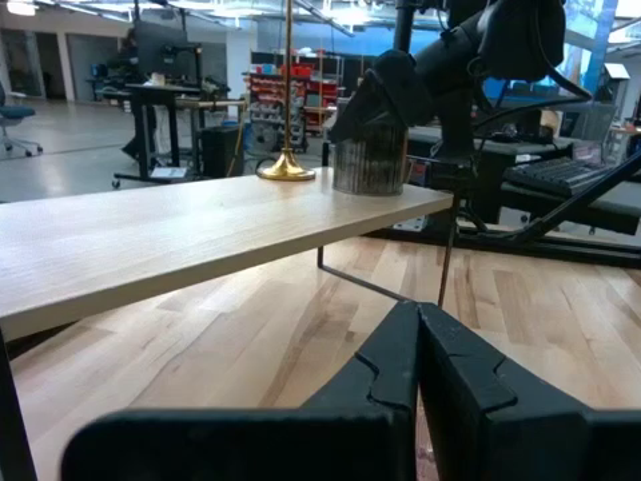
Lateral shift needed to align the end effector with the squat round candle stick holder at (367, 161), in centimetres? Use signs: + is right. -2
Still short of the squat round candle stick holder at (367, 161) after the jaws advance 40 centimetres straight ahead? No.
